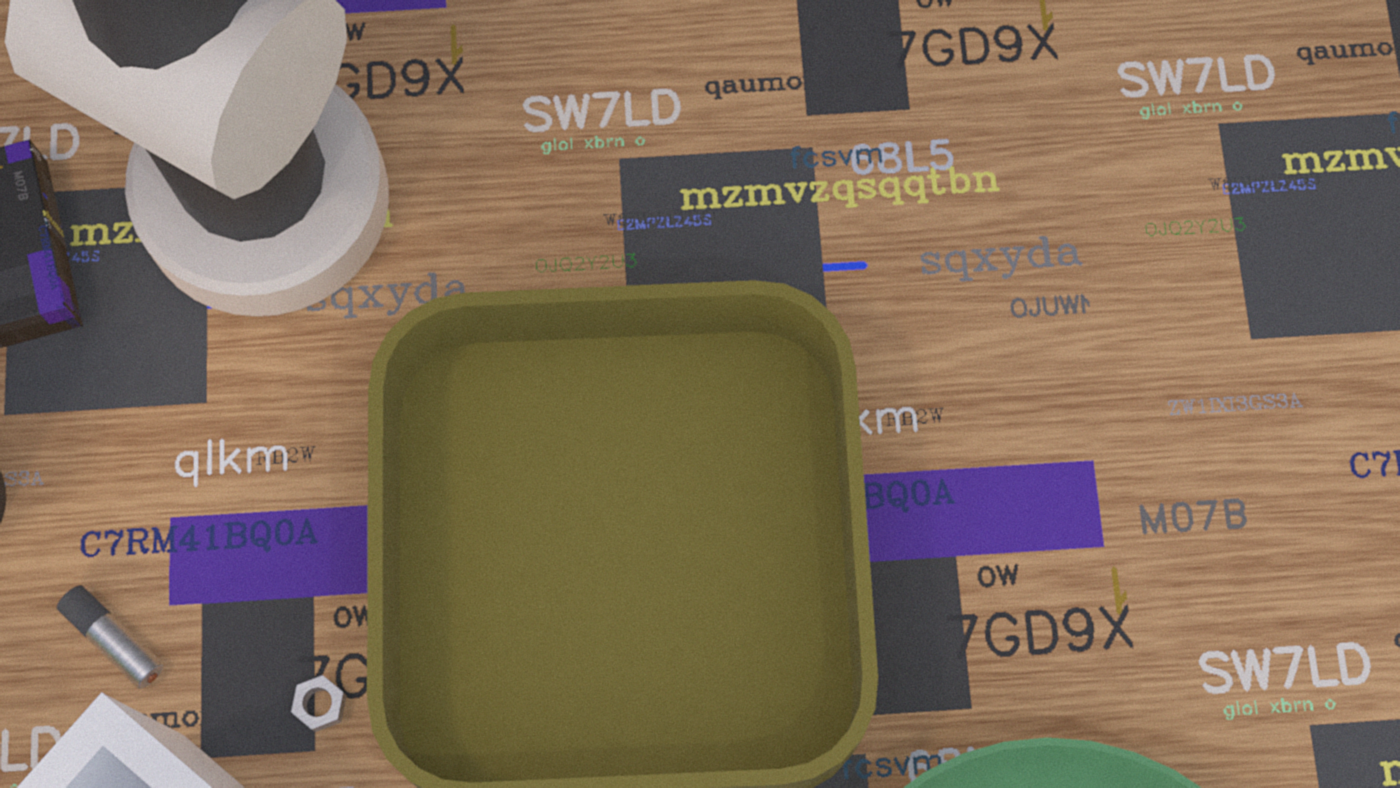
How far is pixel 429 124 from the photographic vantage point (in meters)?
0.91

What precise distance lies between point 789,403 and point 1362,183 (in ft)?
0.92

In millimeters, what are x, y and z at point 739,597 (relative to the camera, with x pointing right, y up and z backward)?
(17, -86, -846)

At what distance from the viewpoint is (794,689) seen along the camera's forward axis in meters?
0.83

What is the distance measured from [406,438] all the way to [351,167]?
0.12 m

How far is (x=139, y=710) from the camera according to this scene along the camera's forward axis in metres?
0.83

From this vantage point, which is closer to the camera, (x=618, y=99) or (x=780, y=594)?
(x=780, y=594)

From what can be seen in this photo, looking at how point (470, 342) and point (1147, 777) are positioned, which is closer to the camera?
point (1147, 777)

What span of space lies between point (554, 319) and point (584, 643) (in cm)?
13.8

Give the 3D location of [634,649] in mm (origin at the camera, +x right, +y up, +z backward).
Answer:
(-27, -107, -839)

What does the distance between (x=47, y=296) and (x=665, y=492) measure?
0.28m

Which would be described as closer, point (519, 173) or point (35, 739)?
point (35, 739)

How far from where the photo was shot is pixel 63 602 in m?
0.83

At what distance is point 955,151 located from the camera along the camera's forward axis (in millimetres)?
908

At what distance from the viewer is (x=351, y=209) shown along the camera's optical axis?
862mm

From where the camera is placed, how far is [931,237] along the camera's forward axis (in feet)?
2.94

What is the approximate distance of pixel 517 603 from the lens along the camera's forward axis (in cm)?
84.5
